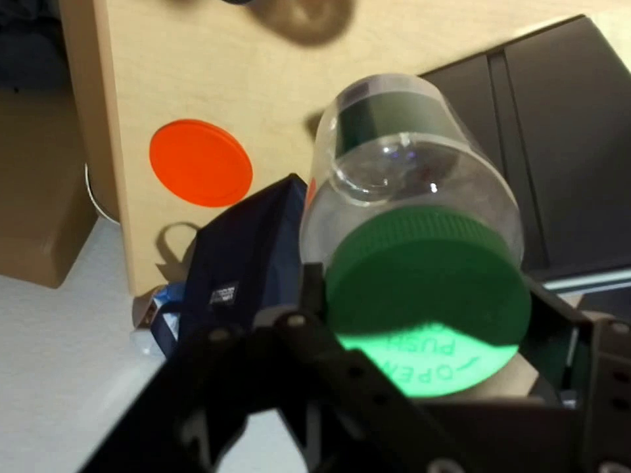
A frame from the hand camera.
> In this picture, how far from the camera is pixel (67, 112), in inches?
35.7 inches.
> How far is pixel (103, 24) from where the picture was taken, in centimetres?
58.9 centimetres.
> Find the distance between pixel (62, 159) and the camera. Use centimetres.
88.0 centimetres.
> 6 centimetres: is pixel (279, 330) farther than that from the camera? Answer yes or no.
Yes.
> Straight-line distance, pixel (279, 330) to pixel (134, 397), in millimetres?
874 millimetres.
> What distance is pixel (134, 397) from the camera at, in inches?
34.9 inches.
